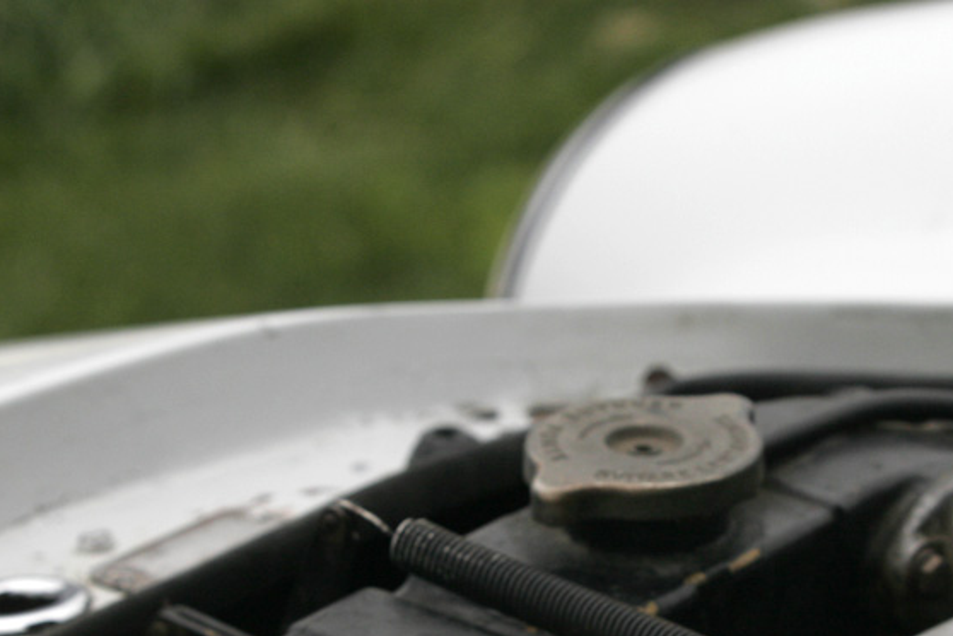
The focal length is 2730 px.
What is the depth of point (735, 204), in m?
1.087
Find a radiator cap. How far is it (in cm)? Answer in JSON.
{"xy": [643, 459], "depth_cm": 77.4}
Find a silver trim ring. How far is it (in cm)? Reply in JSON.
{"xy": [14, 606], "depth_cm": 84.3}
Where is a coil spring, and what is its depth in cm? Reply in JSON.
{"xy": [559, 606], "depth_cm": 73.2}
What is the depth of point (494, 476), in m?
0.854
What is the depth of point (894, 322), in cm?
96.1
